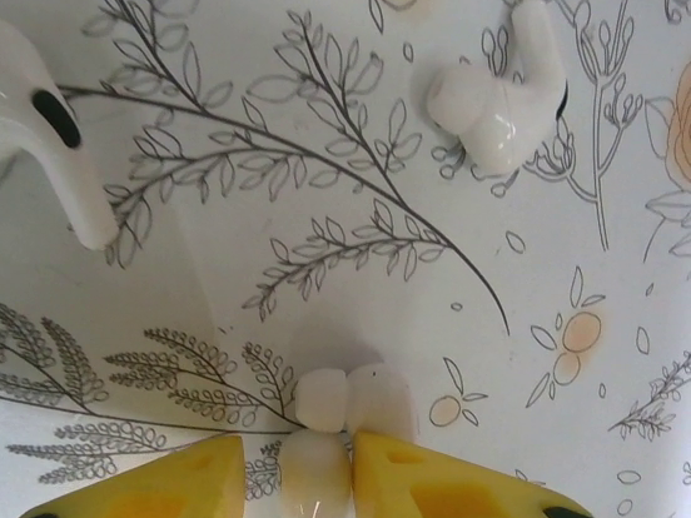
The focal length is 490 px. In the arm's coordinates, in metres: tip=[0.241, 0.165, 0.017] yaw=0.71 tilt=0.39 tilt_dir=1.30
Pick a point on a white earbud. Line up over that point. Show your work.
White earbud: at (316, 481)
Going straight down, the gripper lands at: (300, 459)
Error right in the picture ≈ 0.001 m
Error up in the picture ≈ -0.002 m
Picture right, in the arm's axes = (cos(yaw), sin(yaw)) = (cos(0.71), sin(0.71)) = (0.758, 0.652)
Picture up, in the arm's axes = (-sin(yaw), cos(yaw)) = (-0.652, 0.758)
Move = error right × picture right + error up × picture up = 0.001 × (0.758, 0.652) + (-0.002) × (-0.652, 0.758) = (0.002, -0.001) m
Goal = tip + move = (0.241, 0.165) + (0.002, -0.001) = (0.243, 0.164) m
Distance to move = √(0.002² + (-0.001)²) = 0.002 m
Lined up before moving (within 0.02 m)? 0.002 < 0.02, so yes
